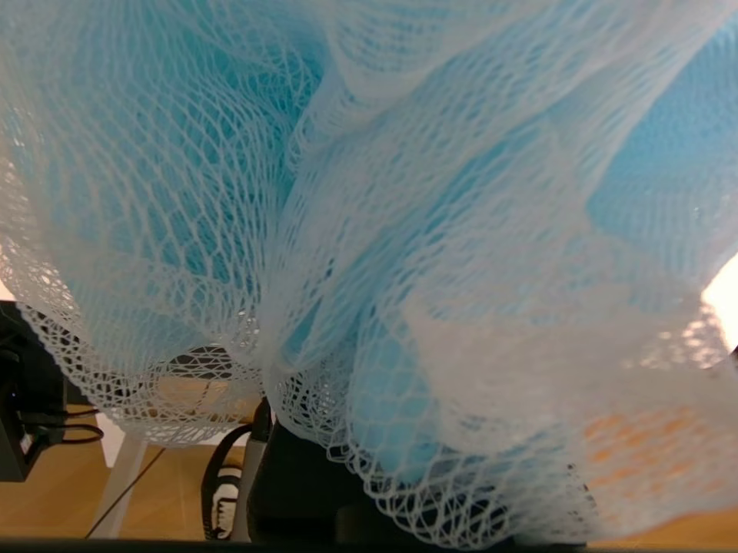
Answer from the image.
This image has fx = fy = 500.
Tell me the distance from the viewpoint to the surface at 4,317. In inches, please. 16.5 inches
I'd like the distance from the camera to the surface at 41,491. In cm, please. 125.0 centimetres
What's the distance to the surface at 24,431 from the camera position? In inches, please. 18.4 inches
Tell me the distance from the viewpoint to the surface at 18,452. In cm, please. 45.9 centimetres
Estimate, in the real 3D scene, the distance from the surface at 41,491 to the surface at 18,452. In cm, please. 102.2 centimetres
